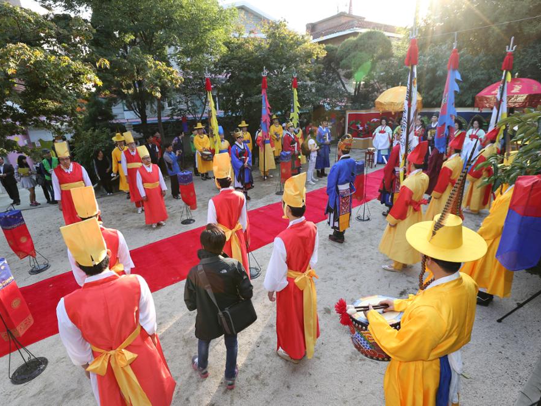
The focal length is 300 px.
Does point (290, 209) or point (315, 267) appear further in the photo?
point (315, 267)

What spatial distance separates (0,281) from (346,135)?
5.87 meters

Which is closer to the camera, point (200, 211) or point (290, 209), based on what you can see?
point (290, 209)

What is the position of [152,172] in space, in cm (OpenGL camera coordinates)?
(-262, 67, -647)

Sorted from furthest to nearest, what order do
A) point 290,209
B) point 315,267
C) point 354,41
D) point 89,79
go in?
point 354,41 → point 89,79 → point 315,267 → point 290,209

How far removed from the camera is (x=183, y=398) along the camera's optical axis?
2.84 meters

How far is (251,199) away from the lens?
8645 millimetres

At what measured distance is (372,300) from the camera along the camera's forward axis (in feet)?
7.69

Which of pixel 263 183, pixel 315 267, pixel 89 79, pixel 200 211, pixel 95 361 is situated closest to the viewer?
pixel 95 361

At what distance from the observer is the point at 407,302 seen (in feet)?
7.22

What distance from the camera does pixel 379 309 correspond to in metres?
2.25

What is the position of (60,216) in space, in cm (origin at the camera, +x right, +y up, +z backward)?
(-588, -38, -811)

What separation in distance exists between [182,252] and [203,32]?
29.1 ft

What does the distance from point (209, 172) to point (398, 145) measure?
7.92m

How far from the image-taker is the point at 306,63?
13534 millimetres

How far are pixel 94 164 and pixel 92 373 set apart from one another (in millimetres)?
10081

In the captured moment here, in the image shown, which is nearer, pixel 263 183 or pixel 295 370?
pixel 295 370

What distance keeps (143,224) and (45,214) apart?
137 inches

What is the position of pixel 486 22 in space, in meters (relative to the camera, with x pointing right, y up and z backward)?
(8.64, 7.21, -12.10)

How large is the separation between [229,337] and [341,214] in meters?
3.41

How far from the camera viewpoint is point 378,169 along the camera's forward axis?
1143 cm

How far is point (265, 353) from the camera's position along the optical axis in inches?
131

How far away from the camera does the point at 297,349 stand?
303 cm
